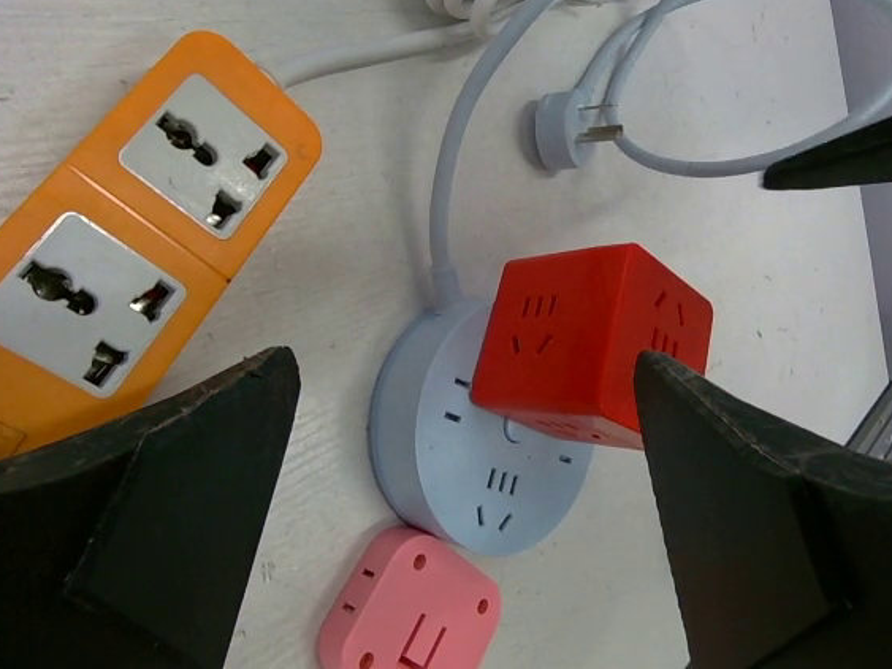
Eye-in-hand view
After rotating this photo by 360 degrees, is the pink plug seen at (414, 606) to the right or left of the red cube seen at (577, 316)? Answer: left
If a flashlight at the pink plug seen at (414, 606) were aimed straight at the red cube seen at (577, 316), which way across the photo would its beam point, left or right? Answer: right
